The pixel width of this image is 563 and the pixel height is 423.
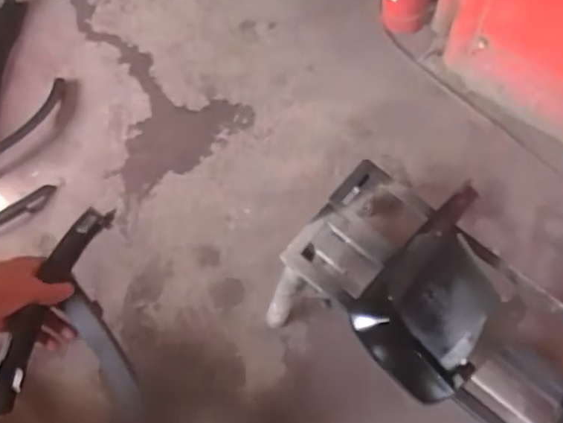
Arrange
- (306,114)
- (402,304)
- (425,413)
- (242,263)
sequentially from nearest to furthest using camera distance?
1. (402,304)
2. (425,413)
3. (242,263)
4. (306,114)

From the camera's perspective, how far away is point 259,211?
4.885ft

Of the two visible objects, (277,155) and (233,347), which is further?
(277,155)

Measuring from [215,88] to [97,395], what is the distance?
0.830 metres

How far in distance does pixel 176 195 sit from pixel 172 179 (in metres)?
0.053

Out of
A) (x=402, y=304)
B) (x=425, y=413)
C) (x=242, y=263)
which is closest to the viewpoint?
(x=402, y=304)

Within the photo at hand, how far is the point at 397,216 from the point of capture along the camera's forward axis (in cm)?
142.8

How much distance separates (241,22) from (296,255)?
3.071ft

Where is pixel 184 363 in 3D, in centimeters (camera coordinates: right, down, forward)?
(-21.5, 34.2, 135.1)

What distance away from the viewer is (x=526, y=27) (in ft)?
4.390

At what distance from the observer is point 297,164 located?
1.523 metres

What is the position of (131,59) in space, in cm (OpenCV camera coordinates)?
(-42.0, -43.3, 165.6)

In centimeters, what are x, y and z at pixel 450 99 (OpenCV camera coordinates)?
(46.4, -30.8, 153.4)

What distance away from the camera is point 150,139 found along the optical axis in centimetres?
160.3

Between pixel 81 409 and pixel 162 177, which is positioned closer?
pixel 81 409

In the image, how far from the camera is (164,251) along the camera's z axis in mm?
1420

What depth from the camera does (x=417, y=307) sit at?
992mm

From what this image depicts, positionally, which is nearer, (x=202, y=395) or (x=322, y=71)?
(x=202, y=395)

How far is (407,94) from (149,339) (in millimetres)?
908

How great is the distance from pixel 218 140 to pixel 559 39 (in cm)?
89.9

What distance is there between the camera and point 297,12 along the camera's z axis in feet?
5.349

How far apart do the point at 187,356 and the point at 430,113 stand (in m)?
0.875

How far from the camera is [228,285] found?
141.3cm
